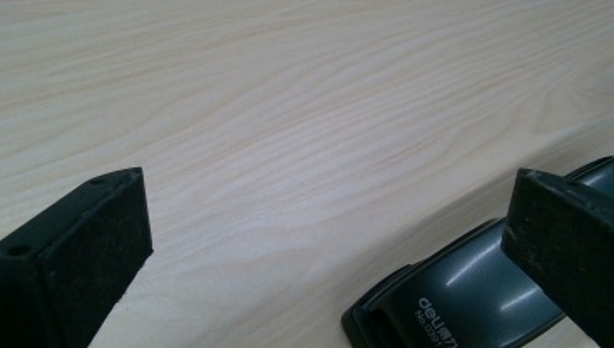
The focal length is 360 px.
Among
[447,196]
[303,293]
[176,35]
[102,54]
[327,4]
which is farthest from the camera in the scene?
[327,4]

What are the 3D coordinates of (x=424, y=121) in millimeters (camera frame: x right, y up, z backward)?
(85, 38, -266)

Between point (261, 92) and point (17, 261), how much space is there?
0.701 ft

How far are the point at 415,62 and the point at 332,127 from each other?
109mm

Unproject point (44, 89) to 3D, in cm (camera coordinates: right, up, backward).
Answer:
(-16.8, 5.4, -22.9)

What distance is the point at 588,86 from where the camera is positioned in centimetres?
32.2

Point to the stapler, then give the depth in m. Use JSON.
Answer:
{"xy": [465, 307], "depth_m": 0.154}

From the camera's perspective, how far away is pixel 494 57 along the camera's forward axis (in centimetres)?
32.3

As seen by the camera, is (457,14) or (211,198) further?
(457,14)

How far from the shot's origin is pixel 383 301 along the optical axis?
0.17 metres

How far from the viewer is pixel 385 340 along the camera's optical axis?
0.545ft

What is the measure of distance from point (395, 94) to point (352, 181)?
90 millimetres

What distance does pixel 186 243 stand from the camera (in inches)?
7.45

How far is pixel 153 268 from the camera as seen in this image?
18.0 cm

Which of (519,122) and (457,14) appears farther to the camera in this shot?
(457,14)

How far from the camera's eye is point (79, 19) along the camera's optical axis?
269 mm

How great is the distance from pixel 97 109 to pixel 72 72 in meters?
0.04

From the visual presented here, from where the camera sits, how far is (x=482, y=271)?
0.16 meters
